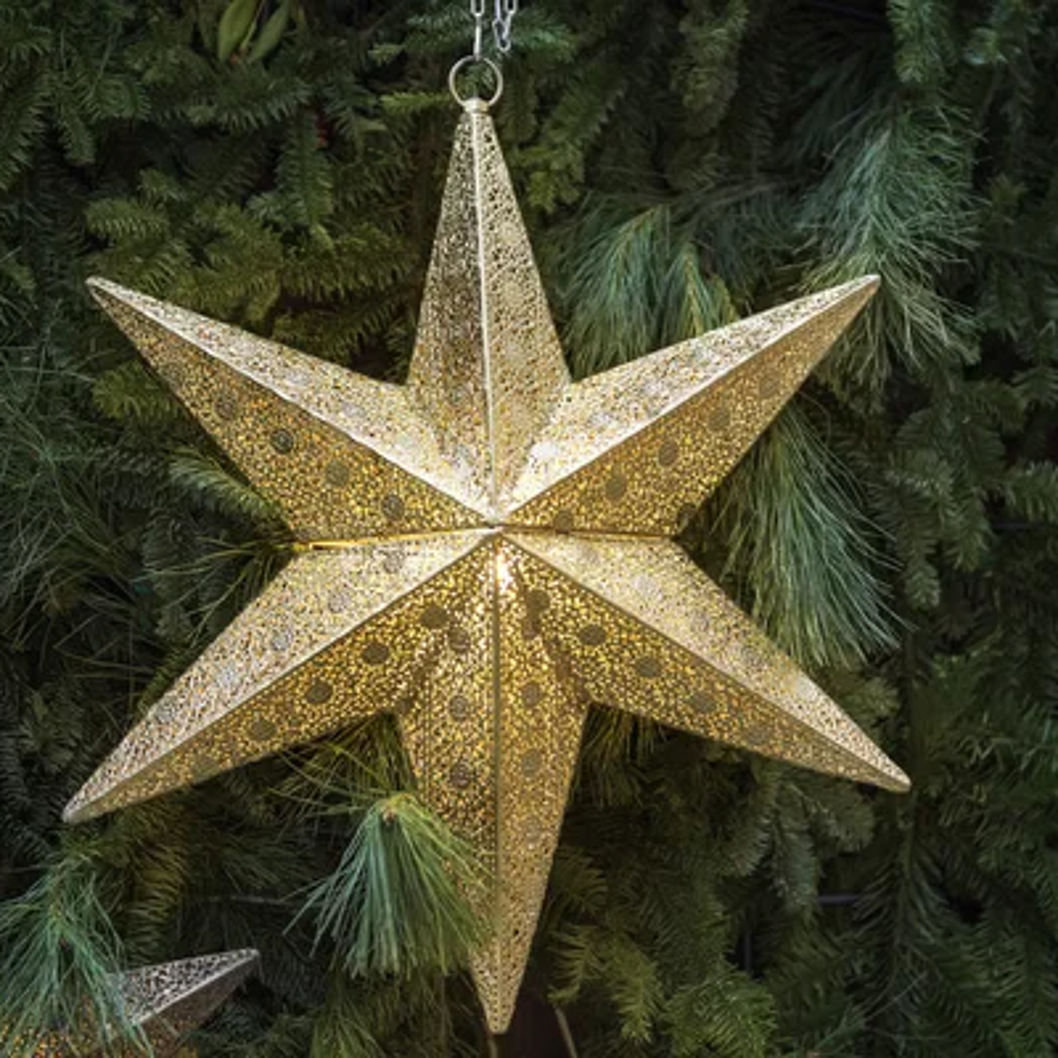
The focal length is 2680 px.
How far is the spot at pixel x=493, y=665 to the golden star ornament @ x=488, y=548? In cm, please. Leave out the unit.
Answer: 7.3
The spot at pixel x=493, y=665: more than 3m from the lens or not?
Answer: Nope
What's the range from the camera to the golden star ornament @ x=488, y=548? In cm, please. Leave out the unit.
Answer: 162.4
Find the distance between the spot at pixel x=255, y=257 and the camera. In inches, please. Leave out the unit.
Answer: 68.6
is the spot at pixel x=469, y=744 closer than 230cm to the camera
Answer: Yep
